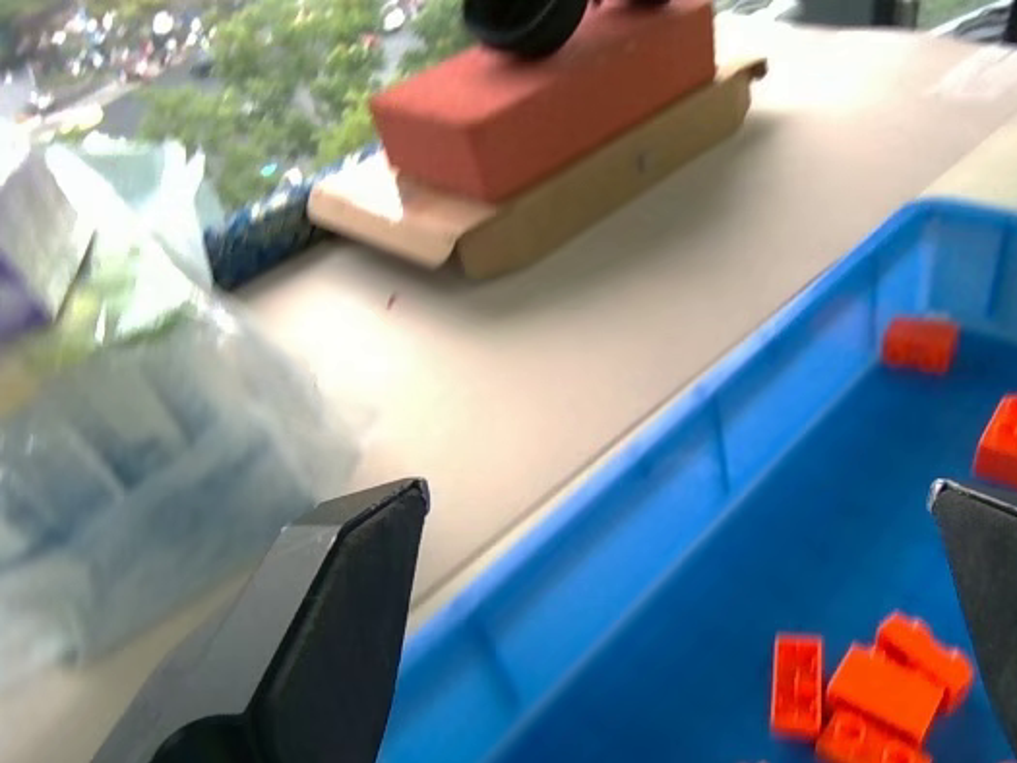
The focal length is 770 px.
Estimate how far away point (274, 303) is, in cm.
50.4
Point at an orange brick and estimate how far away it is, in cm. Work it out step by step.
Position in the image: (872, 686)
Endpoints: (873, 719), (900, 665)
Span in the image = sqrt((900 - 873)**2 + (719 - 665)**2) = 60 px
Real span ~ 1.9 cm
Depth = focal length * real span / span in the image = 770 * 1.9 / 60 = 24.4 cm
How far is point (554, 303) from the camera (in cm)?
45.0
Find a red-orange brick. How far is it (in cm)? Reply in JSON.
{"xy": [485, 124], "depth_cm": 43.3}
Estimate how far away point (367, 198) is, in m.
0.49
